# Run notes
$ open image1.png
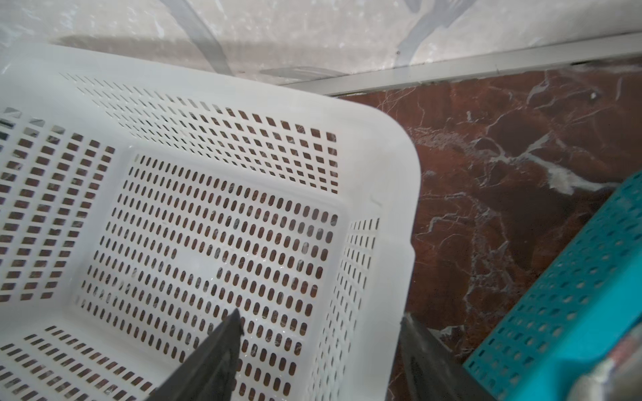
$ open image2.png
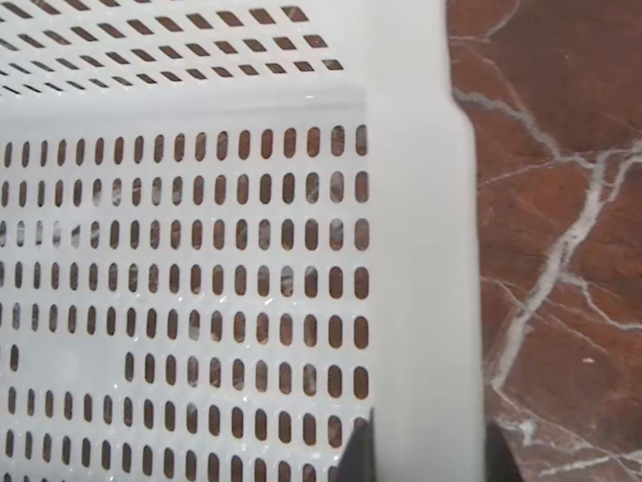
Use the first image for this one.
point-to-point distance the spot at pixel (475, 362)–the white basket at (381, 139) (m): 0.16
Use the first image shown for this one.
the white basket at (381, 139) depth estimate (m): 0.12
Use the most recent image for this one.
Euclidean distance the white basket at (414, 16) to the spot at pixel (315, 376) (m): 0.14
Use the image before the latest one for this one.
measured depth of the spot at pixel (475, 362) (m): 0.16
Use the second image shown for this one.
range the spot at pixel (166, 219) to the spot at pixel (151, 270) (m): 0.02
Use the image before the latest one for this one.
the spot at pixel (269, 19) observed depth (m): 0.21
